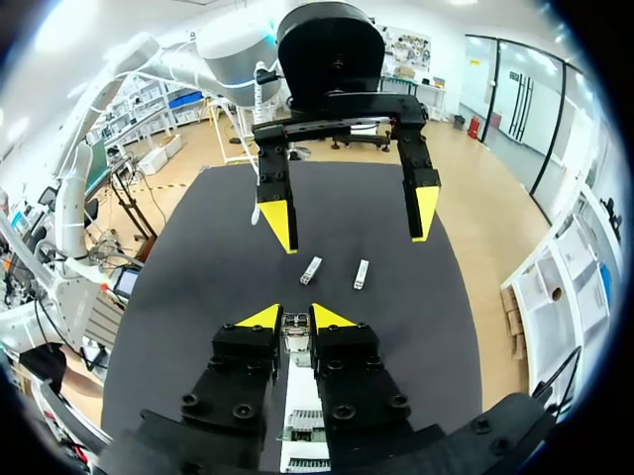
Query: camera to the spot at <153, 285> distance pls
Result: 34.2 cm or so.
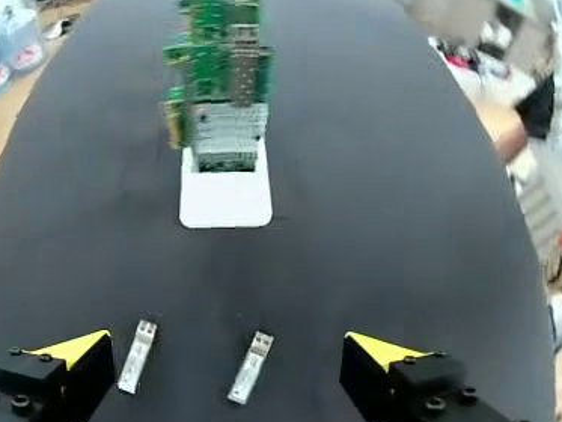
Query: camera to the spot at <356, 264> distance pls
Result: 27.6 cm or so.
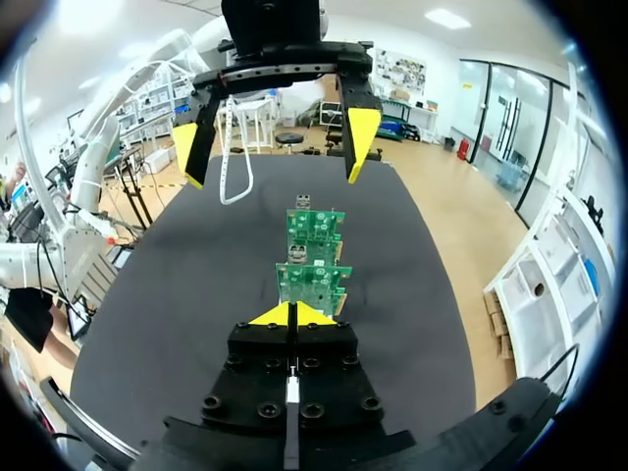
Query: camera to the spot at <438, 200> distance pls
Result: 186.7 cm or so.
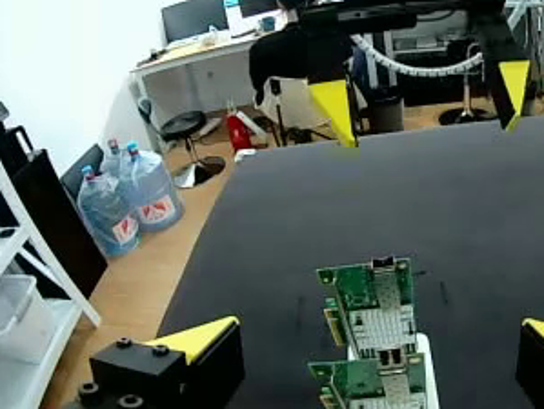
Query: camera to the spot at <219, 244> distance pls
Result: 57.3 cm or so.
